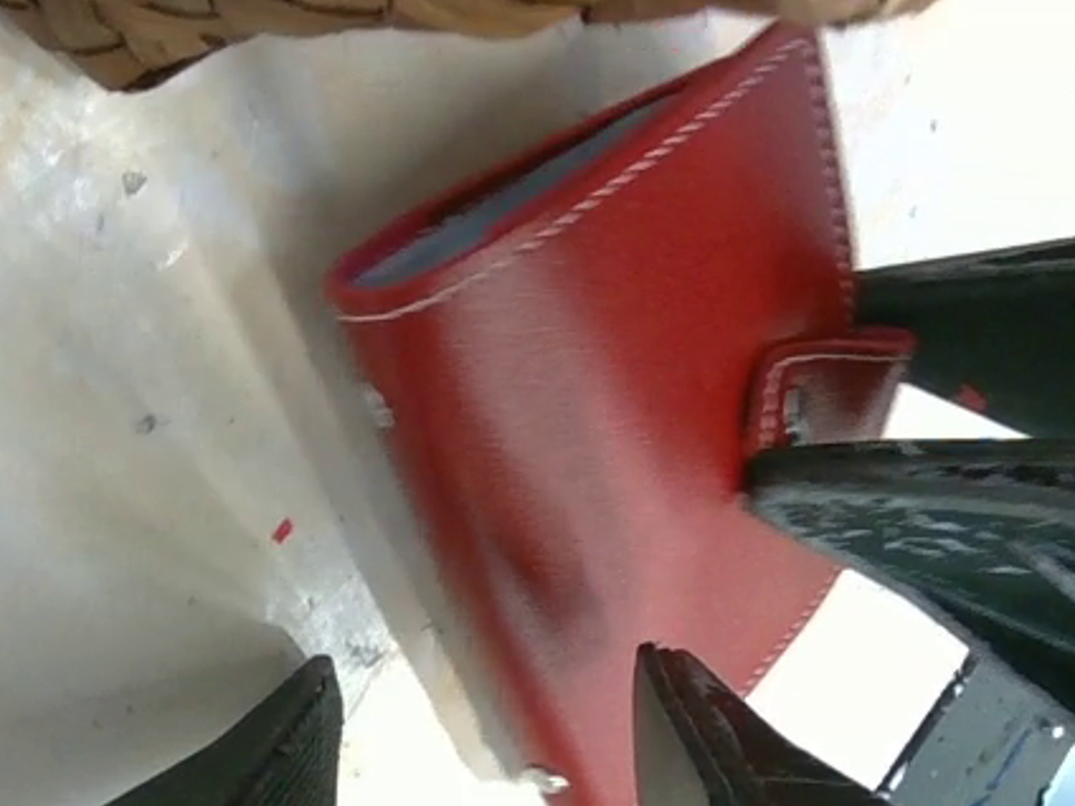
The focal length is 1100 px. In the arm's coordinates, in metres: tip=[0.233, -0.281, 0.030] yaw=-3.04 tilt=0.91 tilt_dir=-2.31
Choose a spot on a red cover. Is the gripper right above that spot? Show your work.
Red cover: pixel (597, 313)
Spot straight below the gripper: (472, 664)
Gap right in the image ~ 0.007 m
Gap up in the image ~ 0.050 m
Image right, in the arm's axes = (cos(yaw), sin(yaw)) = (cos(-3.04), sin(-3.04)) = (-0.995, -0.101)
Image up, in the arm's axes = (-sin(yaw), cos(yaw)) = (0.101, -0.995)
Move = gap right * image right + gap up * image up = 0.007 * (-0.995, -0.101) + 0.050 * (0.101, -0.995) = (-0.002, -0.050) m
Goal = tip + move = (0.233, -0.281) + (-0.002, -0.050) = (0.231, -0.331) m
Distance to move = sqrt((-0.002)**2 + (-0.050)**2) = 0.050 m
Lined up (within 0.02 m)? 0.050 >= 0.02, so no
